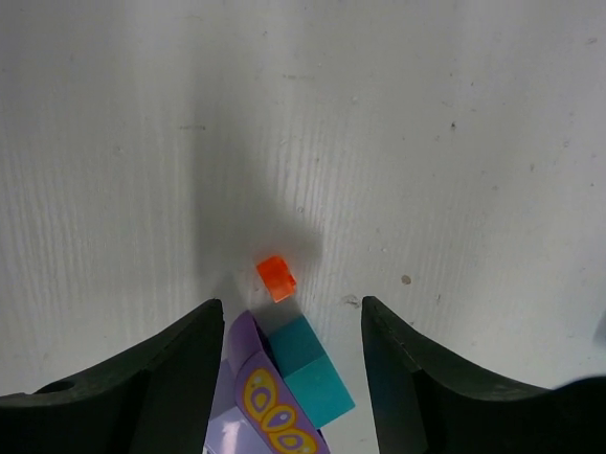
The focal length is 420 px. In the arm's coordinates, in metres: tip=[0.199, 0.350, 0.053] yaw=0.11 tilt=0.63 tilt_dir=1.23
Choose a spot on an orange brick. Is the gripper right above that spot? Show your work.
Orange brick: at (276, 278)
Where the gripper would land: (279, 287)
Gap right in the image ≈ -0.001 m
Gap up in the image ≈ 0.004 m
Image right, in the arm's axes = (cos(yaw), sin(yaw)) = (cos(0.11), sin(0.11)) = (0.994, 0.110)
Image up, in the arm's axes = (-sin(yaw), cos(yaw)) = (-0.110, 0.994)
Move = gap right × image right + gap up × image up = -0.001 × (0.994, 0.110) + 0.004 × (-0.110, 0.994) = (-0.001, 0.004) m
Target = tip + move = (0.199, 0.350) + (-0.001, 0.004) = (0.198, 0.354) m
Distance to move = √((-0.001)² + 0.004²) = 0.004 m
Lined up (within 0.02 m)? 0.004 < 0.02, so yes
